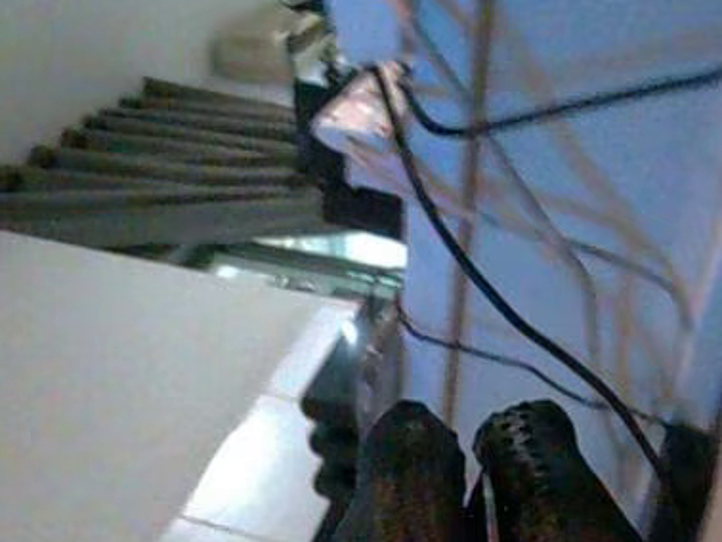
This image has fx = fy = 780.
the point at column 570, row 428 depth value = 3.5 inches.
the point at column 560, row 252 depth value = 17.8 inches.
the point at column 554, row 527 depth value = 2.7 inches.
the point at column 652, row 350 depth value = 18.1 inches.
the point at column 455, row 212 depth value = 18.2 inches.
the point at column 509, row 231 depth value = 17.9 inches.
